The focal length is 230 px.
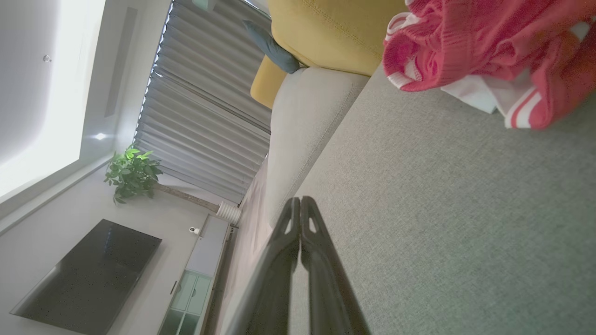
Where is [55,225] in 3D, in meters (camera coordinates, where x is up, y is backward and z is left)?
(-0.436, -2.383, 2.649)

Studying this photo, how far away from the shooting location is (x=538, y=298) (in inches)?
4.30

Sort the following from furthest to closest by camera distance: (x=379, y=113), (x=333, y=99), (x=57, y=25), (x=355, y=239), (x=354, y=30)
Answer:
(x=57, y=25) → (x=333, y=99) → (x=354, y=30) → (x=379, y=113) → (x=355, y=239)

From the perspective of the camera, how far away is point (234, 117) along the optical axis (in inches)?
145.62

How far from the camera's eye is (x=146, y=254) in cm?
259.1

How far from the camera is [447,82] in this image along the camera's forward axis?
0.492 feet

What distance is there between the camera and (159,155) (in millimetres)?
3927

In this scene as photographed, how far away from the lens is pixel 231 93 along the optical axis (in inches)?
140.77

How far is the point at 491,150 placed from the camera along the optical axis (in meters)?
0.153

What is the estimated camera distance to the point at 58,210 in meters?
2.536

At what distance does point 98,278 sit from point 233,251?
4.489 feet

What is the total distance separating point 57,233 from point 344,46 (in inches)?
131.35

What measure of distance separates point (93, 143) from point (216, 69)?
83.10 inches

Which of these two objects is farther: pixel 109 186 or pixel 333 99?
pixel 109 186

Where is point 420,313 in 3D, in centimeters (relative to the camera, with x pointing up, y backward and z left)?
(-8.9, -15.7, -8.5)

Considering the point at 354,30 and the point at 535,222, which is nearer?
the point at 535,222

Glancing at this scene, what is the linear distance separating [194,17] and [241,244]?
123.81 inches

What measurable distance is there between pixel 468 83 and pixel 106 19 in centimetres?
371.3

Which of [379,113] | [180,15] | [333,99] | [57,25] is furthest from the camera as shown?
[180,15]

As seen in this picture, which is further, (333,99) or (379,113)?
(333,99)

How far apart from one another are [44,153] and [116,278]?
161.4 centimetres

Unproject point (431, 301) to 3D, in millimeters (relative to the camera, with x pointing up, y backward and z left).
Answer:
(-78, -153, -90)

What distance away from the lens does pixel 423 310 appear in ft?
0.510
